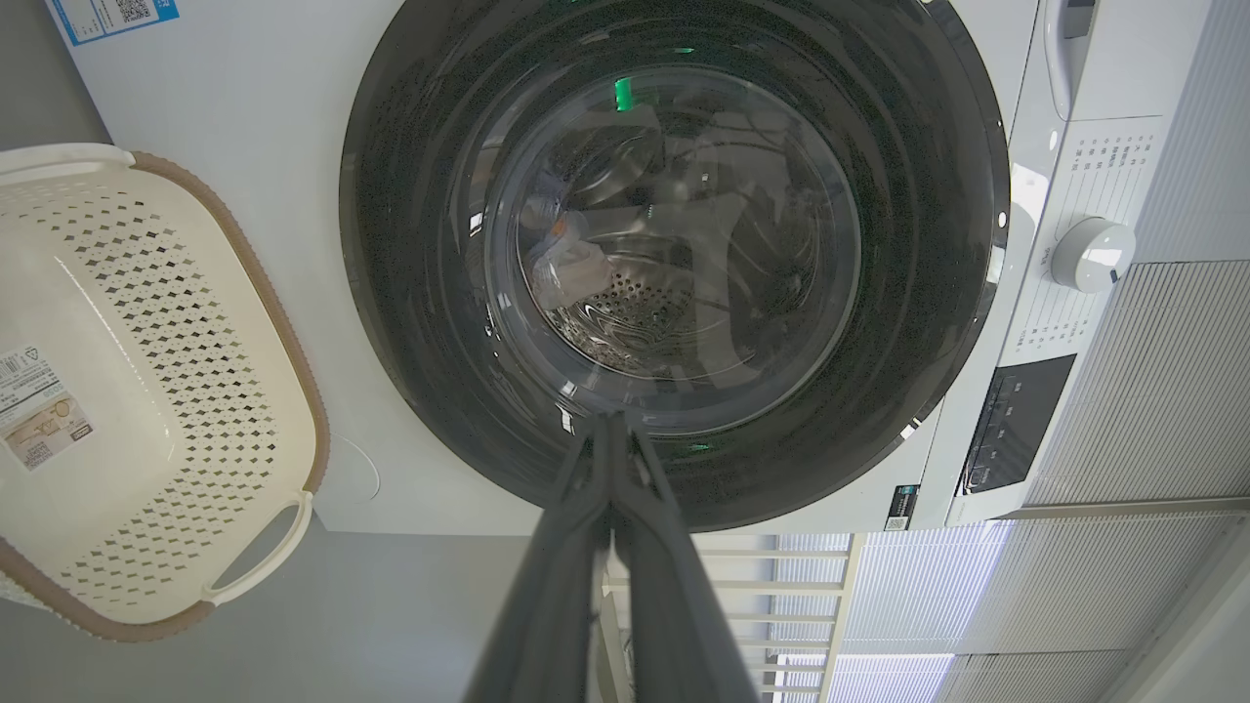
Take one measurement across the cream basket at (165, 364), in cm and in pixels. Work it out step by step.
Actual size ≈ 29.4 cm
Opposite edges: (165, 159), (165, 636)
Size in pixels = 636 - 159 = 477 px
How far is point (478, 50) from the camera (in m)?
0.26
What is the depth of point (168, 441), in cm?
39.4
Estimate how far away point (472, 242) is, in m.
0.35
